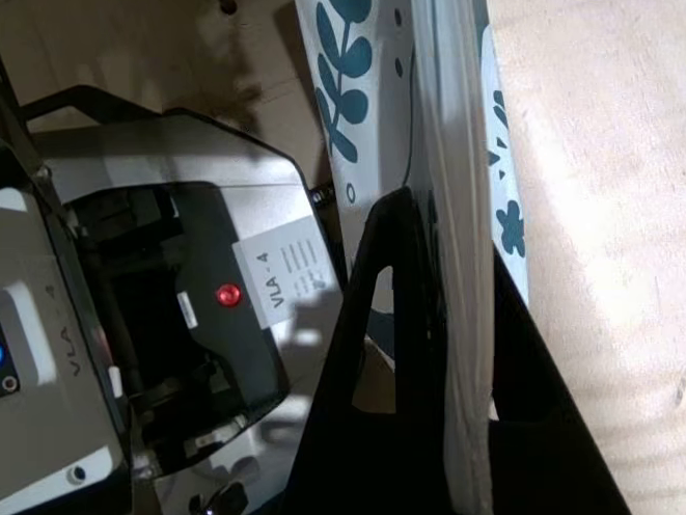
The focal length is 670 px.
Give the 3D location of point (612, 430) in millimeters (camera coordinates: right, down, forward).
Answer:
(95, 61, 235)

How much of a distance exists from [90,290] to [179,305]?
0.892 feet

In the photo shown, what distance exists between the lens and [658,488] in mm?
232

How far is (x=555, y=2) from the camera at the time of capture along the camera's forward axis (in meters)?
0.237

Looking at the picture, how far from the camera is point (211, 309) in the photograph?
2.482 feet

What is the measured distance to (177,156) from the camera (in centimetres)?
76.2

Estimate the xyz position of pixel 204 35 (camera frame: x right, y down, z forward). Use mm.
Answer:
(-211, -341, 1021)

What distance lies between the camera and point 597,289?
0.234 meters

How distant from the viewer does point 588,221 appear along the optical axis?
234 millimetres

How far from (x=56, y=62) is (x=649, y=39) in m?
1.009

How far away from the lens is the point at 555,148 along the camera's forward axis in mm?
236

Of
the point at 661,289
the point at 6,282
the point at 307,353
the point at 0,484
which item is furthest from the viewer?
the point at 307,353

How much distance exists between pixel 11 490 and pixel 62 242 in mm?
200

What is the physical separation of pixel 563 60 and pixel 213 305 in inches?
22.82

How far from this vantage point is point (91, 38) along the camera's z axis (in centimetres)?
104.0

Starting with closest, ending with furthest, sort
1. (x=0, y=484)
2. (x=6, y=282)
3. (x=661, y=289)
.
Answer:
(x=661, y=289) → (x=0, y=484) → (x=6, y=282)

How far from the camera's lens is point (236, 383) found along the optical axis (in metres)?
0.756

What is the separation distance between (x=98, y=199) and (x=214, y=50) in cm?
35.8

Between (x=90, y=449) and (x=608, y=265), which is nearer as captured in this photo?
(x=608, y=265)

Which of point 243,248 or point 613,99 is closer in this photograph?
point 613,99

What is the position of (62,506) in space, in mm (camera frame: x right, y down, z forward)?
(-174, 154, 427)

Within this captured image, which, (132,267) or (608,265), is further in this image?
(132,267)

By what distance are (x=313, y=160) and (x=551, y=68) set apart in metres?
0.783
